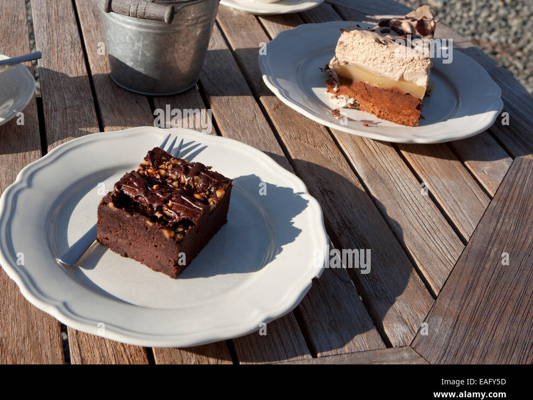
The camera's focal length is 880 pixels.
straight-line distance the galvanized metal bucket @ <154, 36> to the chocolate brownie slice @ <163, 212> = 0.18 metres
